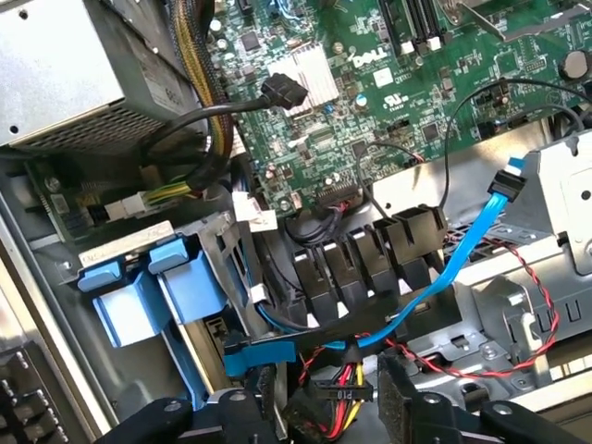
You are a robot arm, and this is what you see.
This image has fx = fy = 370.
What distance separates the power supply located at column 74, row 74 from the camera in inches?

5.5

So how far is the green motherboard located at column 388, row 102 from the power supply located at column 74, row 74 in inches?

8.7

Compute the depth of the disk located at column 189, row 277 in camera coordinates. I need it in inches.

6.4

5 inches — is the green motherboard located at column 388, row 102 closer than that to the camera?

no

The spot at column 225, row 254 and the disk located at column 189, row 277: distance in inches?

1.4

